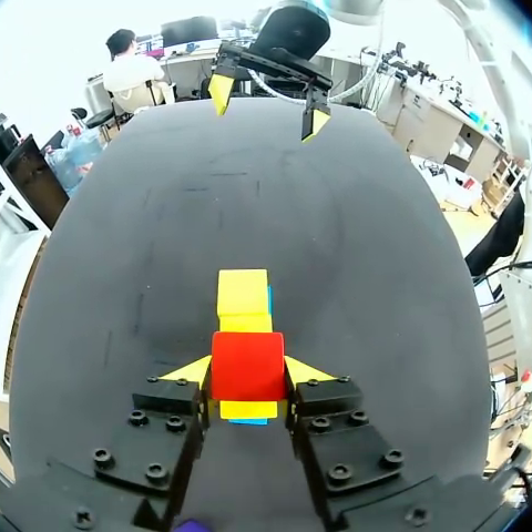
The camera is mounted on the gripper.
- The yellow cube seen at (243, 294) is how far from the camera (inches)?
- 5.6 in
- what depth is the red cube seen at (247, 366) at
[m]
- 0.102 m
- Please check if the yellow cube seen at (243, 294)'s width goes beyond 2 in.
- no
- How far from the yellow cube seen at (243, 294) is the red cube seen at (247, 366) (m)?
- 0.050 m
